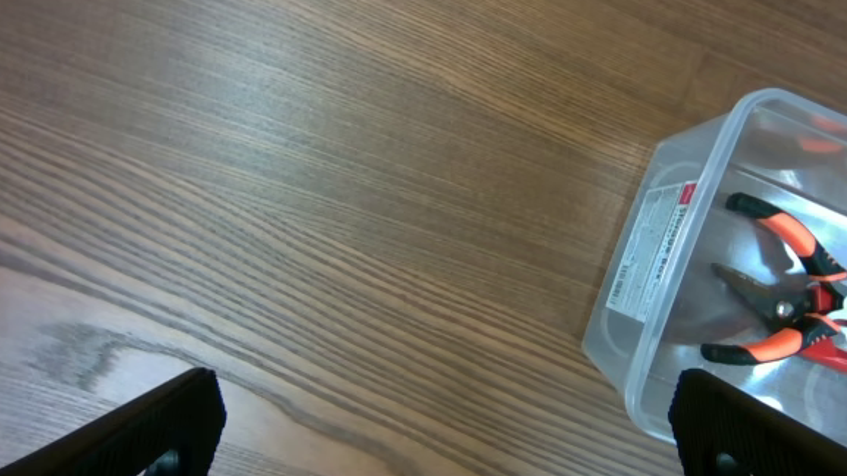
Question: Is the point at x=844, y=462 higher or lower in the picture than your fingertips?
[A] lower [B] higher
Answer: A

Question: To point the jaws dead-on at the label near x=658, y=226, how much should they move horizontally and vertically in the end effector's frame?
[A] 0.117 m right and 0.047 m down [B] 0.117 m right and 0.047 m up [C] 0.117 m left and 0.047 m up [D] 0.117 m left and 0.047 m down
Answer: A

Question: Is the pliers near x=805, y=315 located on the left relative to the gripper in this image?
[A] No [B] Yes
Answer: A

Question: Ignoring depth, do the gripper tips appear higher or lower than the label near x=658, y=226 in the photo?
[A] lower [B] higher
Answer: A

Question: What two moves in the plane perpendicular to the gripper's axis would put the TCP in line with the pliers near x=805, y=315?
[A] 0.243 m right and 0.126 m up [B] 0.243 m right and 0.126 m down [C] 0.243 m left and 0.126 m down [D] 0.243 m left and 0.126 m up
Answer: B

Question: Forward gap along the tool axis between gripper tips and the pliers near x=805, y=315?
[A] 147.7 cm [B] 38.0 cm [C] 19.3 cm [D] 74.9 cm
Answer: C

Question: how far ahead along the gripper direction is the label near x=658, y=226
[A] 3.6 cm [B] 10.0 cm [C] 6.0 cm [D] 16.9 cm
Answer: D

